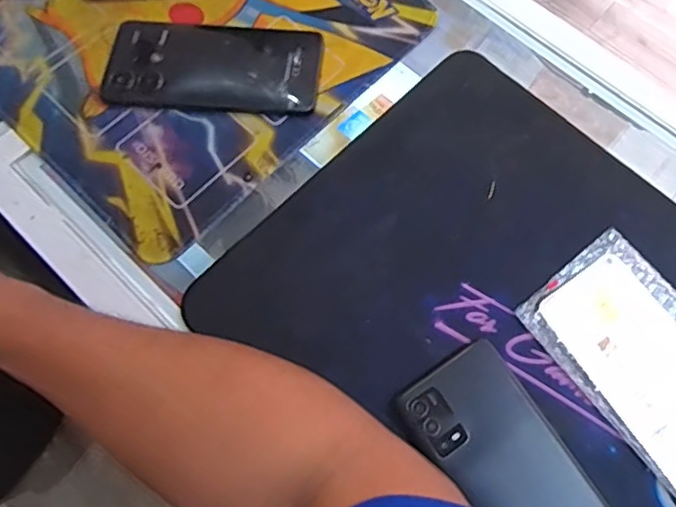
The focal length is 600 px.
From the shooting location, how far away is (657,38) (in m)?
1.640

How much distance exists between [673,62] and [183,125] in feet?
5.539

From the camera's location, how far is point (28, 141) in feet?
1.545

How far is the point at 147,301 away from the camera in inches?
16.74

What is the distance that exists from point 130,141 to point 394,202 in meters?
0.199

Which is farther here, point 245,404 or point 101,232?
point 101,232

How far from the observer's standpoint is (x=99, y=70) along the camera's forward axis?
0.476 metres

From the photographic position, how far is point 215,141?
1.473ft

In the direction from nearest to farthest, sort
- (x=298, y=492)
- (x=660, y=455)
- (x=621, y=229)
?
(x=298, y=492)
(x=660, y=455)
(x=621, y=229)

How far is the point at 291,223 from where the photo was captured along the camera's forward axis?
0.426 meters

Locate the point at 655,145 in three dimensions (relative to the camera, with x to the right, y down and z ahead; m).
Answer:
(0.339, -0.115, 0.585)

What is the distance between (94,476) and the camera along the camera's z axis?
1.465 metres

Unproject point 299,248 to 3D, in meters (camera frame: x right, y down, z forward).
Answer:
(-0.024, -0.005, 0.422)

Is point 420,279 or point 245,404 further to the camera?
point 420,279

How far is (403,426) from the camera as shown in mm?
372

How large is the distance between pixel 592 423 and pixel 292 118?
0.296 metres

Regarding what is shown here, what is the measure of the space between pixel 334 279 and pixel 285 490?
15.2 centimetres

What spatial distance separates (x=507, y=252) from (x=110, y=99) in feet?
1.029

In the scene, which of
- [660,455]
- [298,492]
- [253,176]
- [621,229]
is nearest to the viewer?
[298,492]

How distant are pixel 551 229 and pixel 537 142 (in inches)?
2.68

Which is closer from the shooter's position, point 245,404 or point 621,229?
point 245,404

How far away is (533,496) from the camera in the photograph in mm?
348

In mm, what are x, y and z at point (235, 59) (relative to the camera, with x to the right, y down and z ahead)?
(-76, -151, 461)
